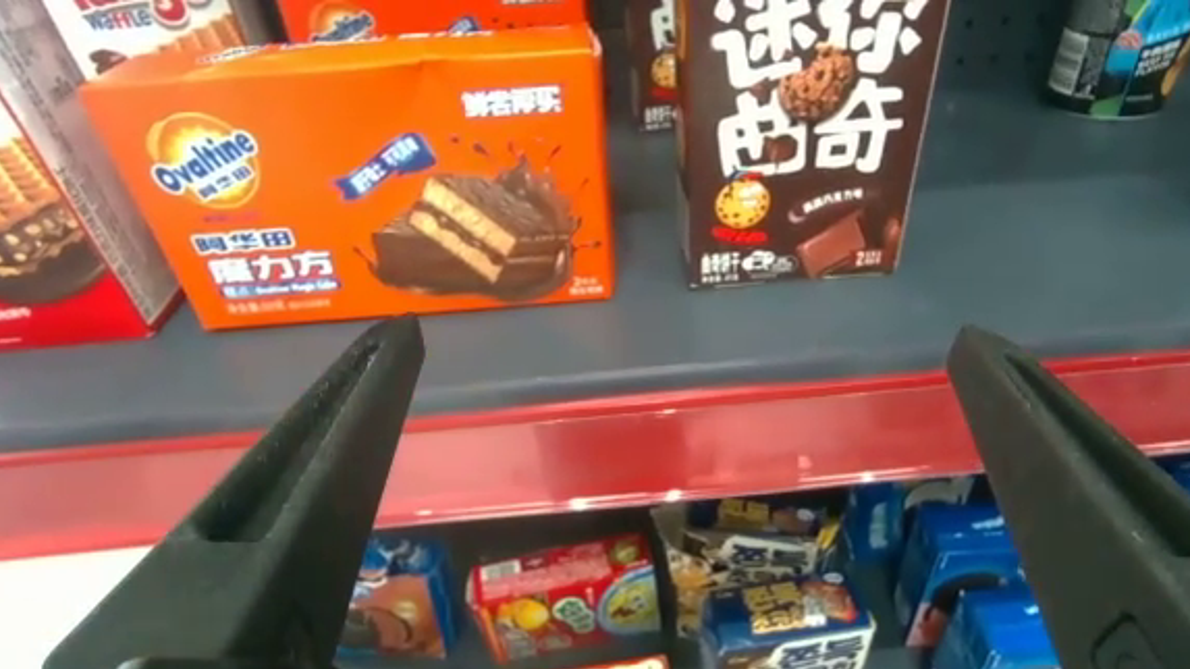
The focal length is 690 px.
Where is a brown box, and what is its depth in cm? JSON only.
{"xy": [810, 136], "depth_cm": 25.6}
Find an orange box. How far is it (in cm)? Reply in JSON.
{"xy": [362, 177], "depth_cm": 24.6}
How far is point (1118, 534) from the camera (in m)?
0.081
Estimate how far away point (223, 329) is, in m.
0.282
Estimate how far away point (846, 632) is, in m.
0.444
